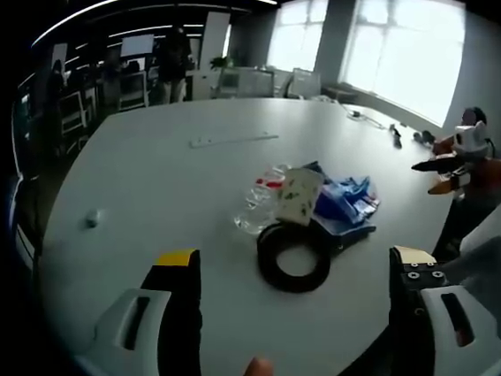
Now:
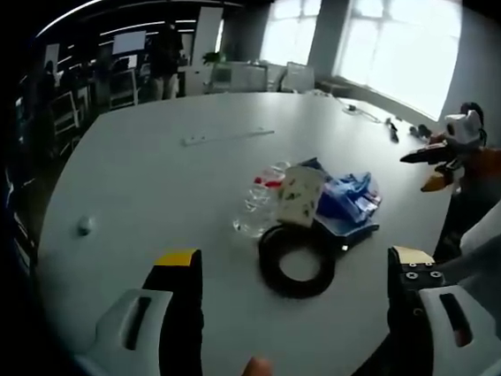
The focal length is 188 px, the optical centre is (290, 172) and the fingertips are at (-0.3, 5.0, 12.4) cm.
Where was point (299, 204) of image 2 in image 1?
[297, 203]
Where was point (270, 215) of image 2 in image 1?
[270, 214]
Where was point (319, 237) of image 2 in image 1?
[316, 236]
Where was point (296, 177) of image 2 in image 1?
[295, 178]
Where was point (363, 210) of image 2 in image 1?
[360, 211]
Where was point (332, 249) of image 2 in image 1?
[328, 248]
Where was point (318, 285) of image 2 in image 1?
[314, 281]
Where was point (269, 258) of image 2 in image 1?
[267, 254]
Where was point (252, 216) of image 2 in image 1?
[252, 213]
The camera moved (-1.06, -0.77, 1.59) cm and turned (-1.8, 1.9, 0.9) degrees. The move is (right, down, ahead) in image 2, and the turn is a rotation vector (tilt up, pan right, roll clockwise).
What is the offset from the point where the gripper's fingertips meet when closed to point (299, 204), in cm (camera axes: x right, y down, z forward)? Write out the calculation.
Same point in image 1: (297, 203)
Lens distortion: small
With the camera's turn undone = (297, 203) rotated by (1.8, -1.9, -0.9) degrees = (291, 197)
Disparity in x = 291 − 299 = -8 px, too small to triangulate
Estimated depth ≈ 25.8 cm
Right of the camera = (x − centre x) × depth ÷ focal length = (299 − 290) × 25.8 ÷ 188 = 1.2 cm
Down from the camera = (y − centre y) × depth ÷ focal length = (204 − 172) × 25.8 ÷ 188 = 4.4 cm
Offset = (right, down, depth) − fingertips = (1.2, 4.4, 25.8) − (-0.3, 5.0, 12.4) = (1.5, -0.6, 13.4) cm
Between the fingers? no
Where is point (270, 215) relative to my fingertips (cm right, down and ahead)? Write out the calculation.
Same point in image 1: (270, 214)
Lens distortion: small
With the camera's turn undone = (270, 214) rotated by (1.8, -1.9, -0.9) degrees = (264, 208)
Disparity in y = 208 − 215 = -7 px, too small to triangulate
Estimated depth ≈ 28.9 cm
Right of the camera ≈ -3.1 cm
Down from the camera ≈ 6.8 cm
Offset = (right, down, depth) − fingertips = (-3.1, 6.8, 28.9) − (-0.3, 5.0, 12.4) = (-2.8, 1.8, 16.5) cm
Between the fingers? no
